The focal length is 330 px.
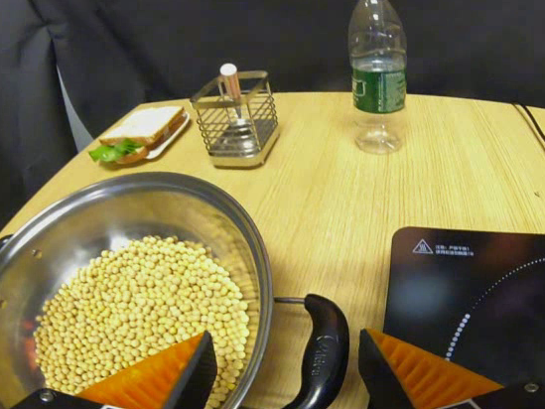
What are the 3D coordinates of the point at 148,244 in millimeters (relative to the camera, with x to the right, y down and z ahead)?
(-113, 42, 273)

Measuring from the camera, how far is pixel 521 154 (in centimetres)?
30.7

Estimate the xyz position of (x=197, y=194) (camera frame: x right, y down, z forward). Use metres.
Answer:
(-0.056, -0.009, 0.234)

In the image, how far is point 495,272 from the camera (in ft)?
0.53

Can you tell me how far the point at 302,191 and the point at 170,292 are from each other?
0.18m

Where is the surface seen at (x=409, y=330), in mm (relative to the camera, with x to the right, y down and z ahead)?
(75, 79, 152)

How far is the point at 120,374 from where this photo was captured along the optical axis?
0.319ft

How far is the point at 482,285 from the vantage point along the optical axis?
0.16 meters

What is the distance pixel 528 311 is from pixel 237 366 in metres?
0.18

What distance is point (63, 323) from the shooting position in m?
0.21

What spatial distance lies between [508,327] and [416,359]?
0.266ft

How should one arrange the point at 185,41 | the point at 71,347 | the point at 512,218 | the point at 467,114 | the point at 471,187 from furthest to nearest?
the point at 185,41
the point at 467,114
the point at 471,187
the point at 512,218
the point at 71,347

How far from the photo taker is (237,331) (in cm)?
19.8

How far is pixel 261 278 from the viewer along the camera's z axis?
0.17 meters

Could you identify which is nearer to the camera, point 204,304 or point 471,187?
point 204,304

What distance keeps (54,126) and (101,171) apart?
1.516 ft

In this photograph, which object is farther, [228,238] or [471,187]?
[471,187]

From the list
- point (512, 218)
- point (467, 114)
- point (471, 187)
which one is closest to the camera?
point (512, 218)

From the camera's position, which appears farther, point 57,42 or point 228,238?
point 57,42

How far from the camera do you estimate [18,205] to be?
2.282 feet

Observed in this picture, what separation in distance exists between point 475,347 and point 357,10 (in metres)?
0.34

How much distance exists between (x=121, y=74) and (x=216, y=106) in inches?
20.56

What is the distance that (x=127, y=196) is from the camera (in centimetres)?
26.0
